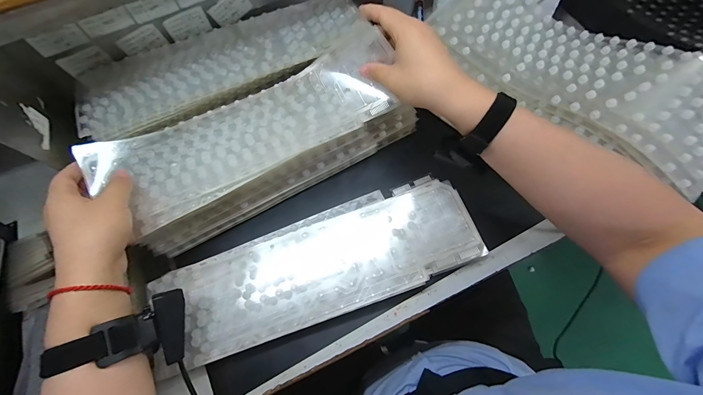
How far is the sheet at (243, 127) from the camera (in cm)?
36.6
